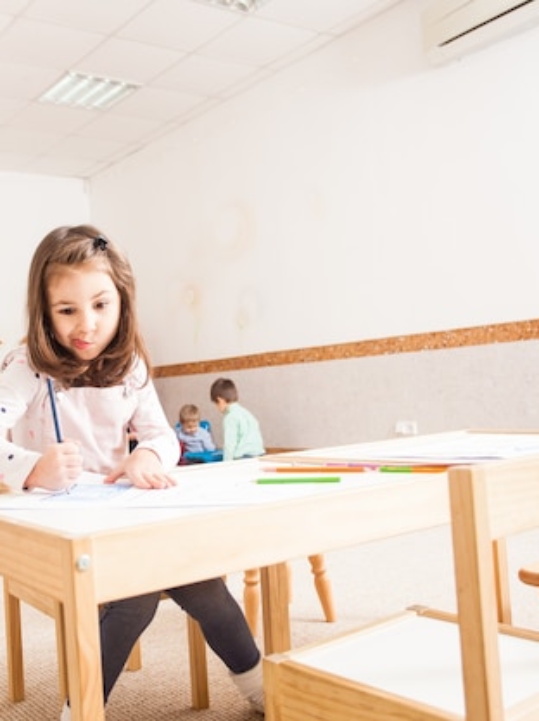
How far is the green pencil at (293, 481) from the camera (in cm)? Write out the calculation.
Edge pixels: (255, 481), (341, 479)
Real span across the line of sight: about 11.6 cm
Span in the image = sqrt((341 - 255)^2 + (481 - 479)^2) = 86 px
Focal length: about 760 px
Depth = focal length * real span / span in the image = 760 * 11.6 / 86 = 102.5 cm
